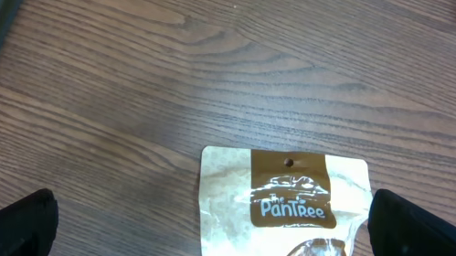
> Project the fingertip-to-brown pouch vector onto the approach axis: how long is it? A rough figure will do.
approximately 114 mm
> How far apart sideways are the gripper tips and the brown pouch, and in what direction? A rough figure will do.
right 65 mm
